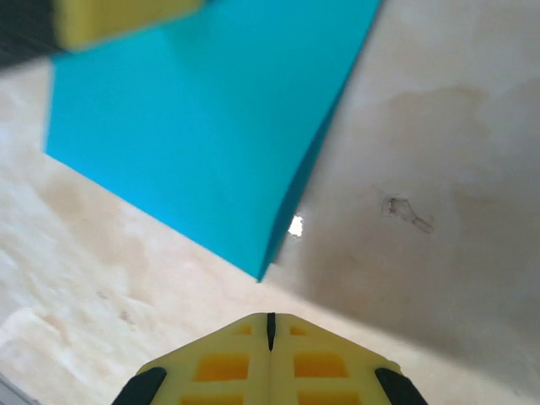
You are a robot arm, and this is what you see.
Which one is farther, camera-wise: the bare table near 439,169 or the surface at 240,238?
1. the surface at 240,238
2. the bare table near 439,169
1
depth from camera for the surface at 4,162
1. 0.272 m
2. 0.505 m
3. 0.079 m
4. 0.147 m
4
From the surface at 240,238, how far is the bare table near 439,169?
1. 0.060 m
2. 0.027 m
1
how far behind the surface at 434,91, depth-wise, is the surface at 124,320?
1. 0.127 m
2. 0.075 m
2
